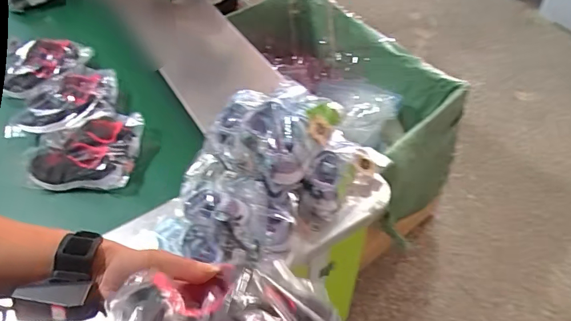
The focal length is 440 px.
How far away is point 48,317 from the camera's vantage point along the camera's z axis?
38.5 cm

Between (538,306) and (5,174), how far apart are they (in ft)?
5.084

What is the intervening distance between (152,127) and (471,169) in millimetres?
1281

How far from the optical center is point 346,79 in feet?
4.849

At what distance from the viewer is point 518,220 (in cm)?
161.9

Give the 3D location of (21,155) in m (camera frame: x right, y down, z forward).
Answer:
(-0.553, -0.010, 0.920)

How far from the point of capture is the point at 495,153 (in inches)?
70.86

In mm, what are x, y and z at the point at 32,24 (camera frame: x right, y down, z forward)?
(-733, -394, 1269)

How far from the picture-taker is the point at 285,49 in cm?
149.7

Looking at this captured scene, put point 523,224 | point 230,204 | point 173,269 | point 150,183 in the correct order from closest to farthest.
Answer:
point 173,269
point 230,204
point 150,183
point 523,224

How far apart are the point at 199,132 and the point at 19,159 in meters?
0.375

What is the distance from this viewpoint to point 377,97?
52.14 inches

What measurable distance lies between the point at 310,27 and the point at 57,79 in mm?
804

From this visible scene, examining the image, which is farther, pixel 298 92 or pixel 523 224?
pixel 523 224

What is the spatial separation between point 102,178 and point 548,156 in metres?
1.736

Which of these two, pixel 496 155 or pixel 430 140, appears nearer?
pixel 430 140

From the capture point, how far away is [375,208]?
841 millimetres

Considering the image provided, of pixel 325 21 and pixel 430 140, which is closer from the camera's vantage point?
pixel 430 140

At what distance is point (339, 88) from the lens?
149.2 centimetres

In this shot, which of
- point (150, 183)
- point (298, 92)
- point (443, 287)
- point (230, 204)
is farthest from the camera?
point (443, 287)

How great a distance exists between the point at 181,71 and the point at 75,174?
2.208 ft

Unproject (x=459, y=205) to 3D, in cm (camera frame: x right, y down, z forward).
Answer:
(65.7, 16.9, 165.1)

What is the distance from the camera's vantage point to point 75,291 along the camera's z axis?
1.262ft
